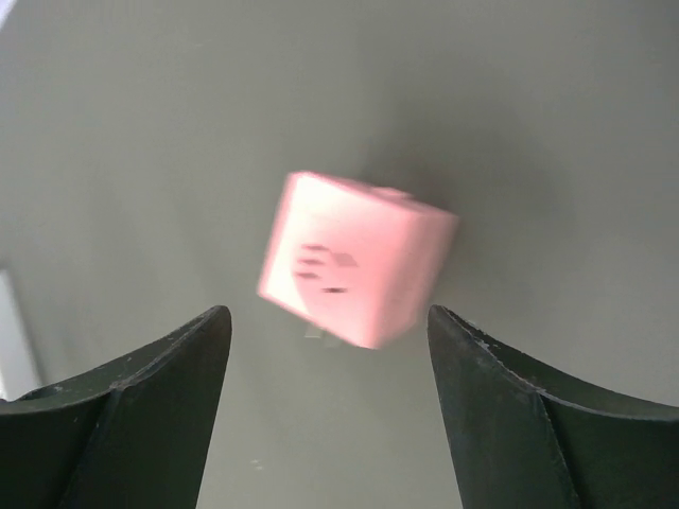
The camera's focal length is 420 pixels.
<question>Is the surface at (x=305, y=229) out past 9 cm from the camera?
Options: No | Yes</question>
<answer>Yes</answer>
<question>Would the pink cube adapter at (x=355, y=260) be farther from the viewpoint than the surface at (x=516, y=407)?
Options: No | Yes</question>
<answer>Yes</answer>
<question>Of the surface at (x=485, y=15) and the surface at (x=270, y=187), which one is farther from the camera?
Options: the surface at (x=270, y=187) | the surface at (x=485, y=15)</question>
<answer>the surface at (x=270, y=187)</answer>
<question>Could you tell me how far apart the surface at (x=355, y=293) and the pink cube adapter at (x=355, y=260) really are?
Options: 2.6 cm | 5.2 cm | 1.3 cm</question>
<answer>1.3 cm</answer>
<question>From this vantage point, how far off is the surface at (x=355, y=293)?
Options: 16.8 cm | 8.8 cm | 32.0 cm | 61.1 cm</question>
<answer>16.8 cm</answer>
